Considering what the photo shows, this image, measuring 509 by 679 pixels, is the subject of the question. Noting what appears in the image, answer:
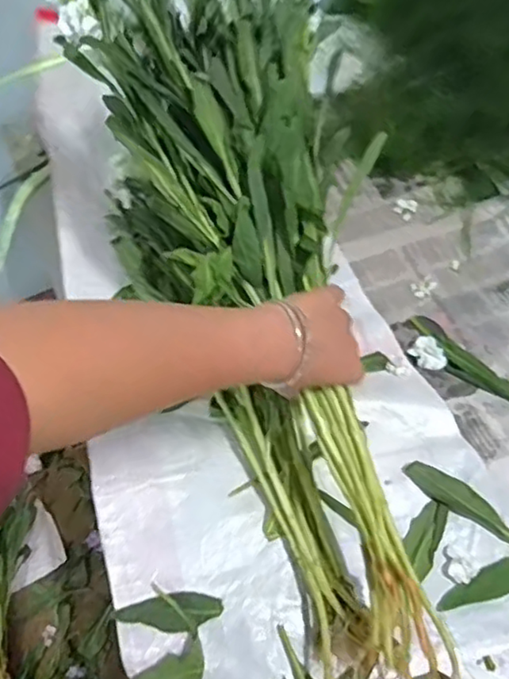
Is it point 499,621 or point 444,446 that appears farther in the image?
point 444,446

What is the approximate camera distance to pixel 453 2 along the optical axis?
2.990 feet

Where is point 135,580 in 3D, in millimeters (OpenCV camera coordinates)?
(-120, 243, 618)

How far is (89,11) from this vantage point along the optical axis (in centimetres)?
55.7

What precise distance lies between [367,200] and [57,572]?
41.30 inches

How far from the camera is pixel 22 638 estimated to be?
4.254 feet

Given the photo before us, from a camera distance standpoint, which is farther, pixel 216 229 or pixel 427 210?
pixel 427 210

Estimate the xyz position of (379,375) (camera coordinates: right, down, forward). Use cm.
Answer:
(14.7, 4.4, 75.7)

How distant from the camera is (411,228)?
2.903 feet

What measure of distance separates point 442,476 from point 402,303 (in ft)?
0.777

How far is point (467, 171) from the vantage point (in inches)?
36.01

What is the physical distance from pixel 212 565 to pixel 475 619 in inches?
10.14

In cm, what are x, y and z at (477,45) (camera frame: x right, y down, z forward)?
(30.2, -39.8, 90.8)

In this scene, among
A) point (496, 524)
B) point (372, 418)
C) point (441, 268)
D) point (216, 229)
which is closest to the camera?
point (216, 229)

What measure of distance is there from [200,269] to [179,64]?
0.175 m

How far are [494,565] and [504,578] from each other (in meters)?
0.017

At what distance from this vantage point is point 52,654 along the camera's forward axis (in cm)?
127.8

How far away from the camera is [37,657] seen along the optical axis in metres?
1.271

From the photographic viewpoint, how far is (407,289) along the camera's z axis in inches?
32.48

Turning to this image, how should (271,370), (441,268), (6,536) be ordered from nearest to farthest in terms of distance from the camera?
(271,370) → (441,268) → (6,536)

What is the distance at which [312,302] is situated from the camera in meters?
0.522

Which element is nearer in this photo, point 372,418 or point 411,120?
point 372,418

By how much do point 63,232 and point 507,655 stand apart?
2.365 ft
